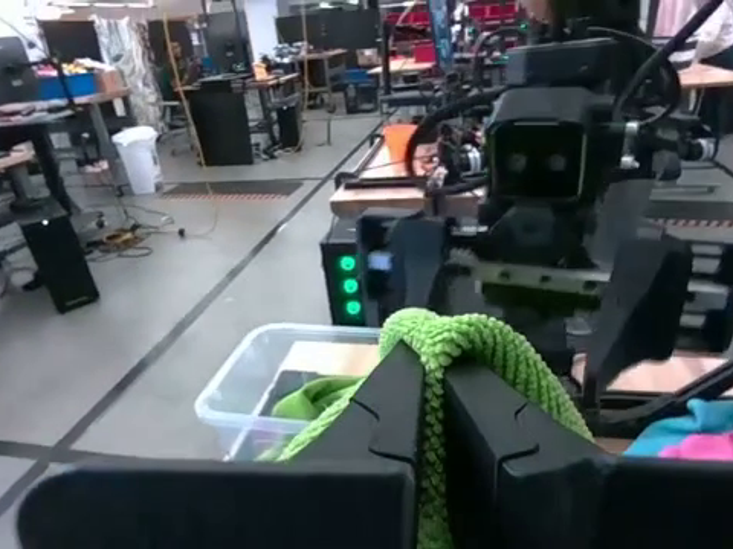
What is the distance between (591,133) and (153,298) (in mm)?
3301

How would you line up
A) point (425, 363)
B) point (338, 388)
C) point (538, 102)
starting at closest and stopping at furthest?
point (425, 363) < point (538, 102) < point (338, 388)

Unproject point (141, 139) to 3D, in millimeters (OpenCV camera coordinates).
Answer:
(-2288, -1375, 5100)

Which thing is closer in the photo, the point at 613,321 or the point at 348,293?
the point at 613,321

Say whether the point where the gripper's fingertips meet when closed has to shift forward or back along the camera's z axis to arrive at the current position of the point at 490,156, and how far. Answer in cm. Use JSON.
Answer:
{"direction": "forward", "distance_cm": 13.3}

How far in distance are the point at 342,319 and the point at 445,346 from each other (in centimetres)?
232.3

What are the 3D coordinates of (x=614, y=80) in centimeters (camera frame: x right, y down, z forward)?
(12.8, -10.0, 25.0)

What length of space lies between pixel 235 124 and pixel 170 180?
38.45 inches

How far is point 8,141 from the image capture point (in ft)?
11.402

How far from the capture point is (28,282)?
3.507 metres

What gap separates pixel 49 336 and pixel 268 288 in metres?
1.259

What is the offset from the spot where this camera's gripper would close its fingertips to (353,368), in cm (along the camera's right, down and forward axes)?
(-2.9, 9.5, 49.9)

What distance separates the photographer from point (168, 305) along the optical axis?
3.074m

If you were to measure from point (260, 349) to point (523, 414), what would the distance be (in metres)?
0.609

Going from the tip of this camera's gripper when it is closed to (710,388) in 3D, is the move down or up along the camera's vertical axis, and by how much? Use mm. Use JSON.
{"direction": "down", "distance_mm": 115}

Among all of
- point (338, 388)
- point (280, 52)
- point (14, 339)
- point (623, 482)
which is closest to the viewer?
point (623, 482)

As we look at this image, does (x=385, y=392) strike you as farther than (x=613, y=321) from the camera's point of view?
No

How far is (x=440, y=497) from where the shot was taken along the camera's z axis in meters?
0.083

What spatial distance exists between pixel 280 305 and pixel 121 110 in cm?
388.9

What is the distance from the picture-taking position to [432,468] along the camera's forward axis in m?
0.084

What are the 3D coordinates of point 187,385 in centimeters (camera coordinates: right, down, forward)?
(-83.3, 51.6, 232.1)

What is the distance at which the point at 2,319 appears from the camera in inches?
122.59

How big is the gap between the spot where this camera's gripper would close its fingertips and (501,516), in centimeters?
5.0

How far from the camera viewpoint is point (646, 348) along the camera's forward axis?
211 mm

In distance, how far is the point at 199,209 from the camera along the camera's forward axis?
4688mm

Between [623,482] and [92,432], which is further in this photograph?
[92,432]

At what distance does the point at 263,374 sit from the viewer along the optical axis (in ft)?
2.068
